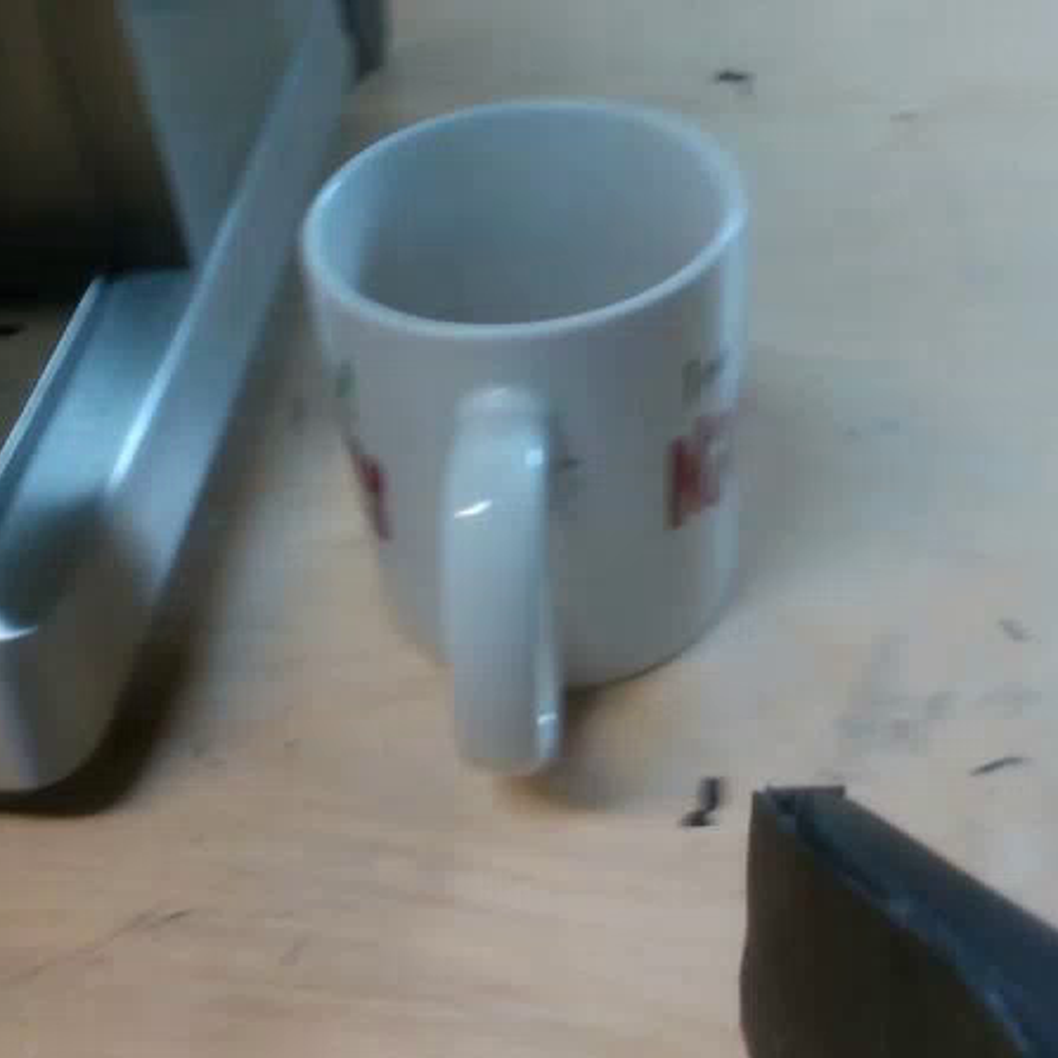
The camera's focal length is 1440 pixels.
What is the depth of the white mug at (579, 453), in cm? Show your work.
Physical size ≈ 12.1 cm
Opposite edges: (492, 107), (634, 672)
Size in pixels = sqrt((634 - 492)^2 + (672 - 107)^2) = 583 px
Depth = focal length * physical size / size in pixels = 1440 * 12.1 / 583 = 29.9 cm
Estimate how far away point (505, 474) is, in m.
0.240
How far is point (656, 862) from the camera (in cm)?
27.8
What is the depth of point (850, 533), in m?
0.332
